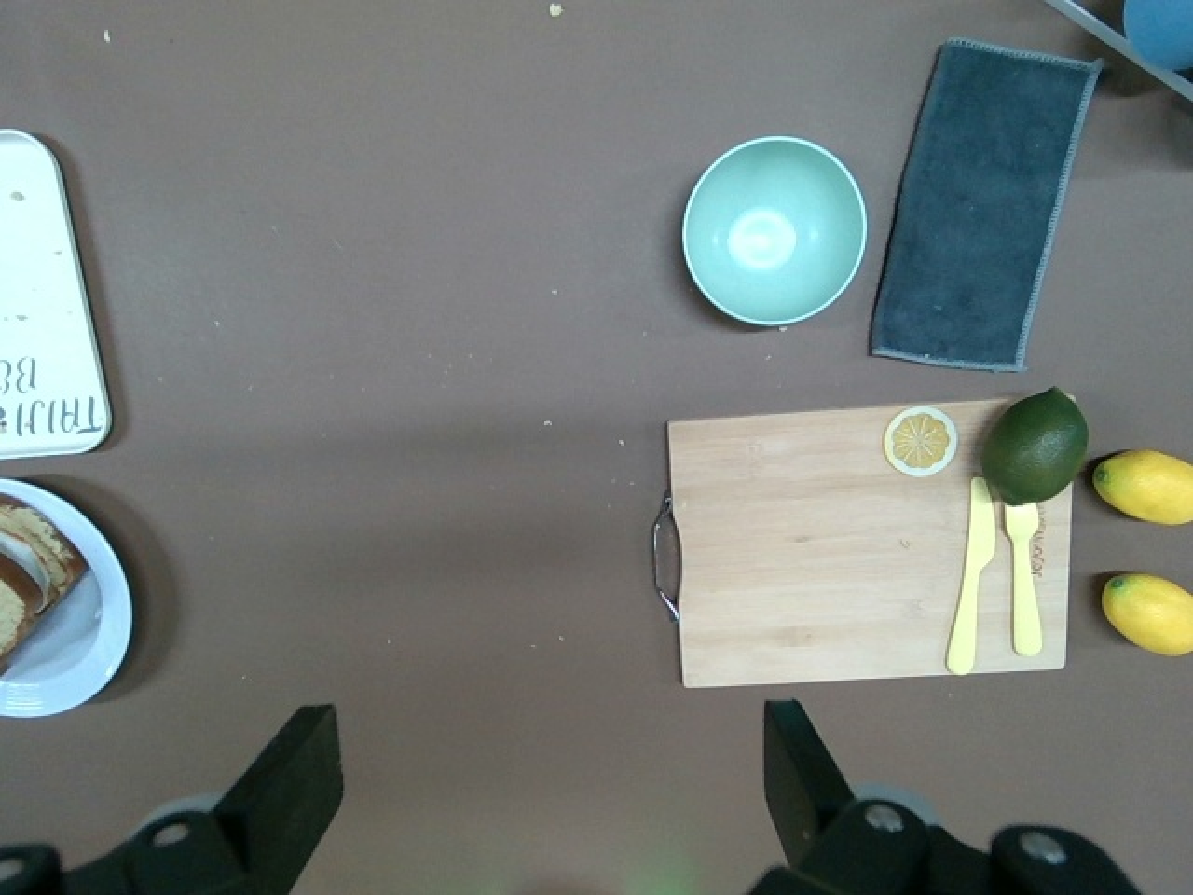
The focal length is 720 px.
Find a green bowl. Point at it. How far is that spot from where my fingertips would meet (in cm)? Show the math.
Where the fingertips would meet: at (553, 713), depth: about 16.4 cm
Green bowl: at (776, 209), depth: about 56.3 cm
Ahead = object depth - fingertip depth = 56.3 - 16.4 = 39.9 cm
Right of the fingertips: about 14.8 cm
Down from the fingertips: about -24.8 cm
Total distance = sqrt(ahead^2 + right^2 + down^2) = sqrt(39.9^2 + 14.8^2 + (-24.8)^2) = 49.3 cm
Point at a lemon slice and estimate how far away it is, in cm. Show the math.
Position in the image: (921, 437)
Edge pixels: (884, 441), (957, 441)
Size in the image = 957 - 884 = 73 px
Actual size: about 5.9 cm
Depth = focal length * actual size / size in the image = 720 * 5.9 / 73 = 58.2 cm
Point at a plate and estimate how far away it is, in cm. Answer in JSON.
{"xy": [77, 647], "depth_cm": 64.6}
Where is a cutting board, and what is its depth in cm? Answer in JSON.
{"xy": [822, 558], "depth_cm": 61.0}
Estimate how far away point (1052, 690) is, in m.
0.628
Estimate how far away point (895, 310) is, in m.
0.578
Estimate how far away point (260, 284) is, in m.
0.601
